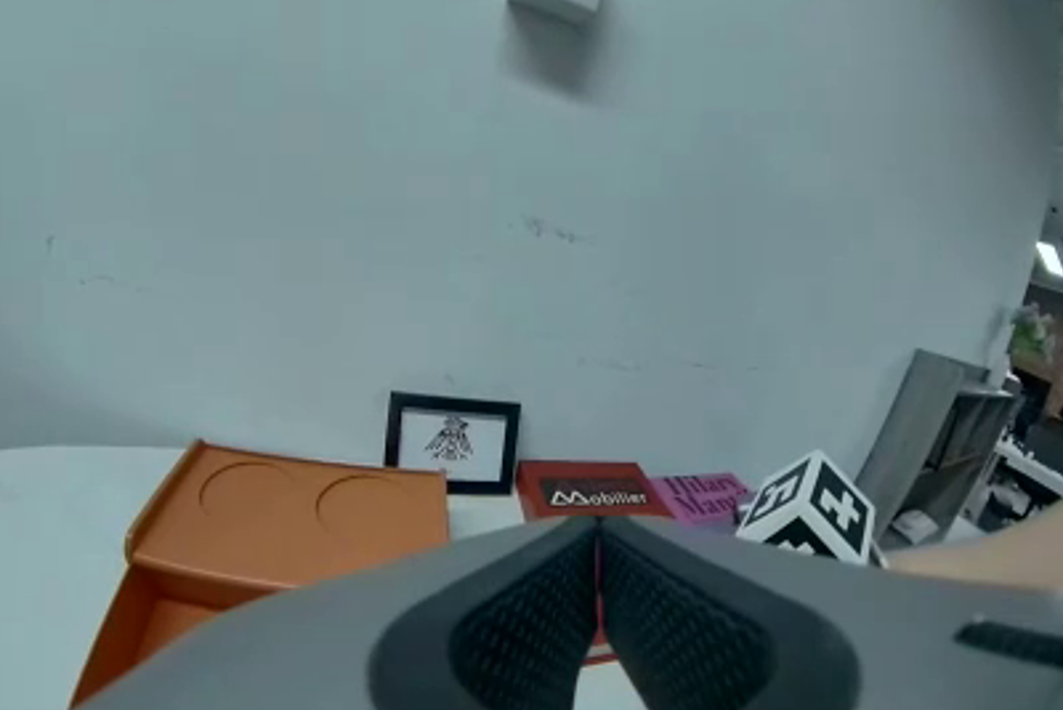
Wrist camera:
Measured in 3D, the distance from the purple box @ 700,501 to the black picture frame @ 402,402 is 40cm.
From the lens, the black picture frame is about 43cm away.
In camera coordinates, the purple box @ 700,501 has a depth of 50cm.
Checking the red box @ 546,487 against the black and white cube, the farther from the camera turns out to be the red box.
